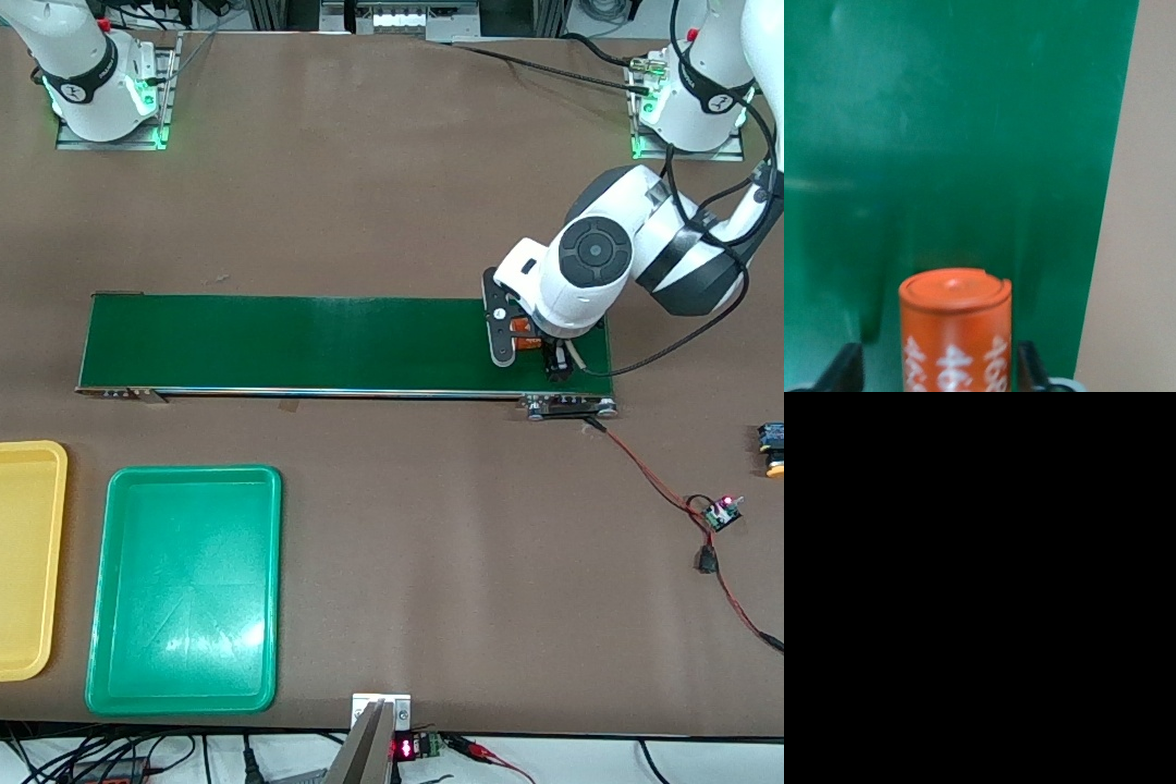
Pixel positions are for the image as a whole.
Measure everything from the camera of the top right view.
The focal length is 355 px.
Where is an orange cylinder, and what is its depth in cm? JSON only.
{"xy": [956, 352], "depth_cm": 12.8}
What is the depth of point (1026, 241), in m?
0.165
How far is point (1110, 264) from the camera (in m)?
0.255
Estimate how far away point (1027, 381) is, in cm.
12.7
